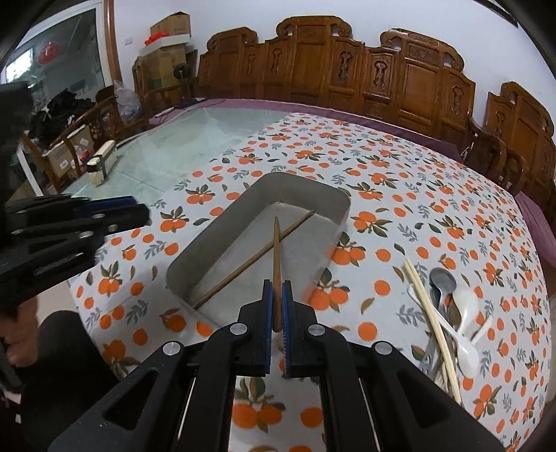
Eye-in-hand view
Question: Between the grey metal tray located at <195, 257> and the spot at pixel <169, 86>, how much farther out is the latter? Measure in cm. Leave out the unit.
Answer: 111.7

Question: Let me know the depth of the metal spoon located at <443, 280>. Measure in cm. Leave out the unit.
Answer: 21.0

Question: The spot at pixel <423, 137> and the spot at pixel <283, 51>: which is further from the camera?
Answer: spot at pixel <283, 51>

